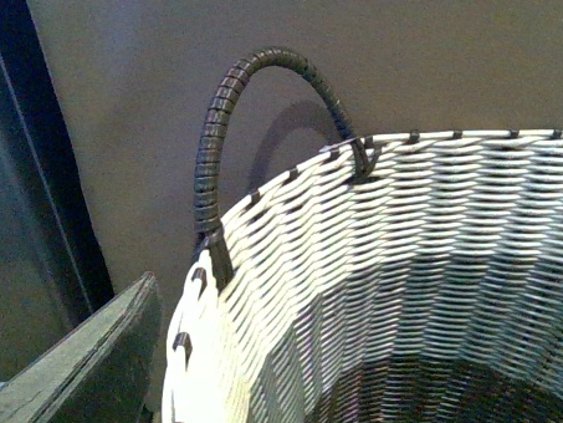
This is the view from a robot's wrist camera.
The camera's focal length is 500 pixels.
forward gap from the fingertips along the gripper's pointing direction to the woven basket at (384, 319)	24 centimeters.
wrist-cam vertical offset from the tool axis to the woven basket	Down by 27 centimeters.
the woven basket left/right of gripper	Right.
